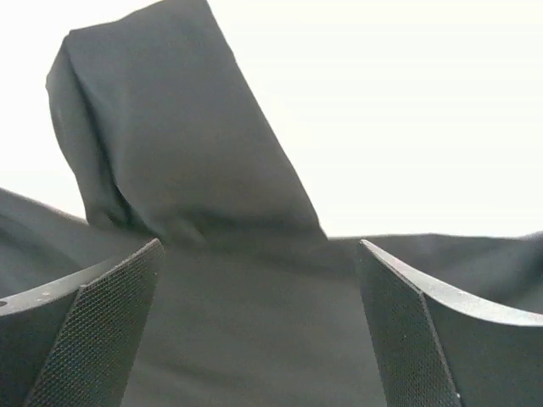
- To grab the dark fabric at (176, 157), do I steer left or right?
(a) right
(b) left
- (b)
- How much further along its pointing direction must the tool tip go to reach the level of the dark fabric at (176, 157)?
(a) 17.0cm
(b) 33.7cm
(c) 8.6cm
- (c)
